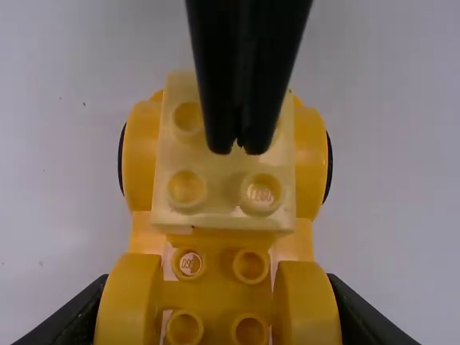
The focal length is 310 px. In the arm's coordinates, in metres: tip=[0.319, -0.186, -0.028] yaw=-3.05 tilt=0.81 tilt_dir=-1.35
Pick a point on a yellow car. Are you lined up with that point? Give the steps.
Yellow car: at (216, 298)
Spot straight below the gripper: (216, 293)
Gap right in the picture ≈ 0.004 m
Gap up in the picture ≈ -0.001 m
Picture right, in the arm's axes = (cos(yaw), sin(yaw)) = (cos(-3.05), sin(-3.05)) = (-0.996, -0.091)
Picture up, in the arm's axes = (-sin(yaw), cos(yaw)) = (0.091, -0.996)
Move = gap right × picture right + gap up × picture up = 0.004 × (-0.996, -0.091) + (-0.001) × (0.091, -0.996) = (-0.004, 0.001) m
New position = tip + move = (0.319, -0.186) + (-0.004, 0.001) = (0.315, -0.185) m
Distance to move = √((-0.004)² + 0.001²) = 0.004 m
Lined up (within 0.02 m)? 0.004 < 0.02, so yes
